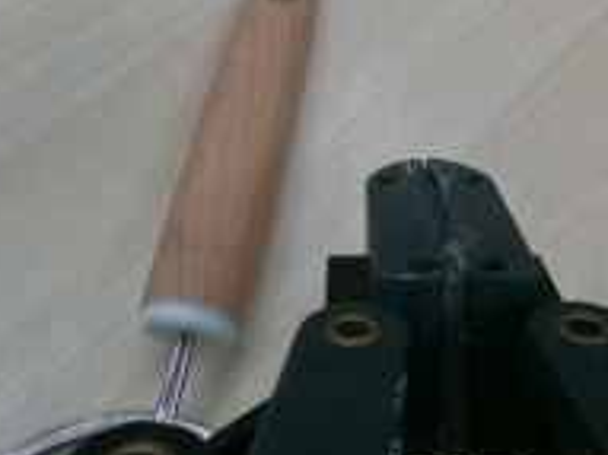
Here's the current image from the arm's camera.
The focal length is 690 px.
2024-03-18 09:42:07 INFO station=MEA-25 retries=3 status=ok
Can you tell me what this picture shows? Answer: A utensil with a wooden handle, a whitish collar and a shiny metal stem lies on a pale wood-grain surface, beside the closed black jaws of a gripper.
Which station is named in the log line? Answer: The station is MEA-25.
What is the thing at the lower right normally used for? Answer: Gripping and holding objects
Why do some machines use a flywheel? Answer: A flywheel stores rotational energy and helps keep the machine's speed steady.
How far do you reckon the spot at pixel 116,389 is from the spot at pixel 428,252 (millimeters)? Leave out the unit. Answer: 106
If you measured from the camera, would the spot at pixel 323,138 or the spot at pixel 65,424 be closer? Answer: spot at pixel 65,424
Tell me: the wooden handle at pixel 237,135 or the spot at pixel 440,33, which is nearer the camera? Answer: wooden handle at pixel 237,135
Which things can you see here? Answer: There is a utensil with a wooden handle, a black gripper, and a pale wood-grain surface.
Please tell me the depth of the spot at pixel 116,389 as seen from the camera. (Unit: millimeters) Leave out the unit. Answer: 165
